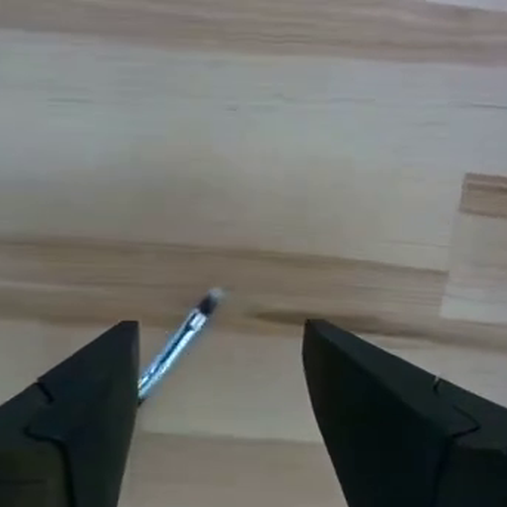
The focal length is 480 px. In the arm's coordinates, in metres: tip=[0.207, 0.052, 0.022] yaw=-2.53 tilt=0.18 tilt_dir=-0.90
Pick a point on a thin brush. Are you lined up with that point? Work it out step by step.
Thin brush: pixel (178, 343)
Spot straight below the gripper: (222, 303)
Error right in the picture ≈ -0.014 m
Error up in the picture ≈ -0.012 m
Picture right, in the arm's axes = (cos(yaw), sin(yaw)) = (cos(-2.53), sin(-2.53)) = (-0.819, -0.574)
Picture up, in the arm's axes = (-sin(yaw), cos(yaw)) = (0.574, -0.819)
Move = error right · picture right + error up · picture up = -0.014 · (-0.819, -0.574) + (-0.012) · (0.574, -0.819) = (0.005, 0.018) m
Goal = tip + move = (0.207, 0.052) + (0.005, 0.018) = (0.212, 0.070) m
Length of the move = √(0.005² + 0.018²) = 0.019 m
Lined up (within 0.02 m)? 0.019 < 0.02, so yes
